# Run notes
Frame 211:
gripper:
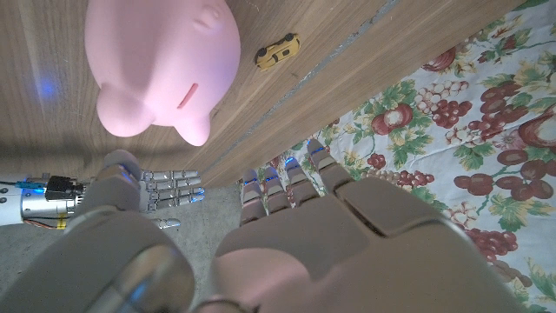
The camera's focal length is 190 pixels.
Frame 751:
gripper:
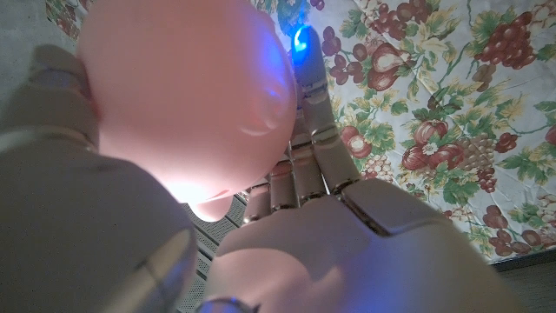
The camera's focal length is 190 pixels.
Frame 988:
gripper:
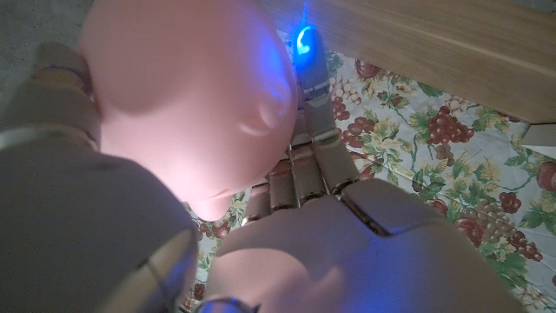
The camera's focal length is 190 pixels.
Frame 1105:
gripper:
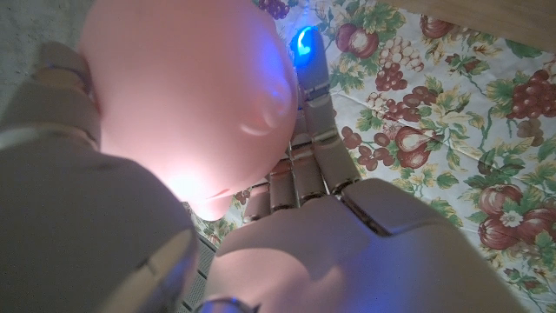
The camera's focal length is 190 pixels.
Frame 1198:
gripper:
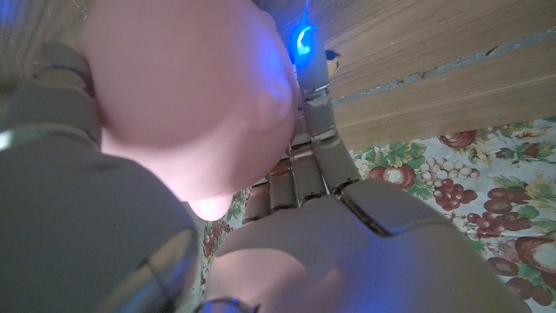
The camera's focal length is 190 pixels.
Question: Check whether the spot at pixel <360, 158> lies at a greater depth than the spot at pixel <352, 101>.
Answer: yes

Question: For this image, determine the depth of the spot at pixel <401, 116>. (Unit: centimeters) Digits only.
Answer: 35.6

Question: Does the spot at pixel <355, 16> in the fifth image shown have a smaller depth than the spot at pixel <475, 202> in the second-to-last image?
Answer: yes

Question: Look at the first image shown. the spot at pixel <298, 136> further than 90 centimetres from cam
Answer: no

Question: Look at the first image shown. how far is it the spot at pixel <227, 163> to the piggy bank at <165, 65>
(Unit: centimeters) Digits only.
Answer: 57.8

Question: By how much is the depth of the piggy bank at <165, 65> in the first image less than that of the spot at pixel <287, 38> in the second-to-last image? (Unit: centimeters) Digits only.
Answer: 37.0

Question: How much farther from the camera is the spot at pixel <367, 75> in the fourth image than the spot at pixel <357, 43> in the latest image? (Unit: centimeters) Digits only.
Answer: 24.7

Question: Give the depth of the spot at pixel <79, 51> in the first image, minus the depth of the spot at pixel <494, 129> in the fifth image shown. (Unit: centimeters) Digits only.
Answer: -16.3

